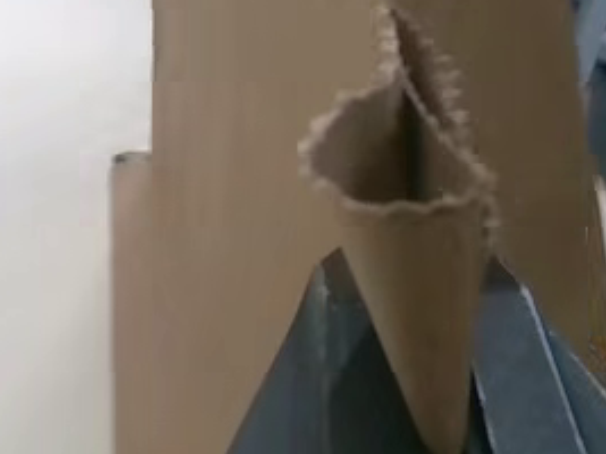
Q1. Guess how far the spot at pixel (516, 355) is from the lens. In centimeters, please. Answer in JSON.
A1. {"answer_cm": 6.9}

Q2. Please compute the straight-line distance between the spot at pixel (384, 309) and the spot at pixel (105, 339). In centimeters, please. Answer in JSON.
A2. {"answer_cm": 17.8}

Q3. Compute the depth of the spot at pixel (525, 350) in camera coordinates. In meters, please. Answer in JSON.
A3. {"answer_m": 0.070}

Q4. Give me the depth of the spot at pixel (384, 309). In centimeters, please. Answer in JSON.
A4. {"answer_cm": 6.6}

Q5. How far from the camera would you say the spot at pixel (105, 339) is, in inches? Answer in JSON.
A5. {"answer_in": 9.2}

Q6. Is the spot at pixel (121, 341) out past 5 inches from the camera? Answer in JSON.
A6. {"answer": true}

